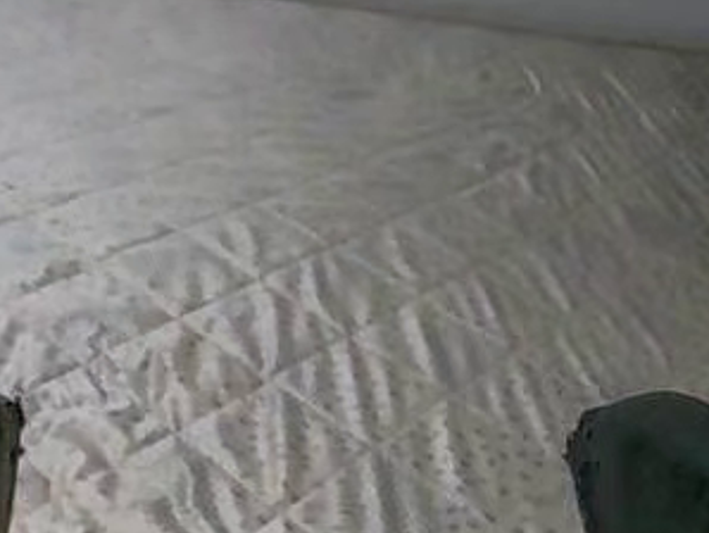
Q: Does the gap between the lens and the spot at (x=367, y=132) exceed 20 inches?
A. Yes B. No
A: A.
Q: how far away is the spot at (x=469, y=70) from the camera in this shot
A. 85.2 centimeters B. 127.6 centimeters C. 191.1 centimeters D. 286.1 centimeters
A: B.
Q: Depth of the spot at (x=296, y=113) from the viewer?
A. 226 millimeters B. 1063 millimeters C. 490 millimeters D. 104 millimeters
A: B.
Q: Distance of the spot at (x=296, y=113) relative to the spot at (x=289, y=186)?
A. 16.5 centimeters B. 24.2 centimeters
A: A.
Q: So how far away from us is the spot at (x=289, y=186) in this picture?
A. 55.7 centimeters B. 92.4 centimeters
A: B.
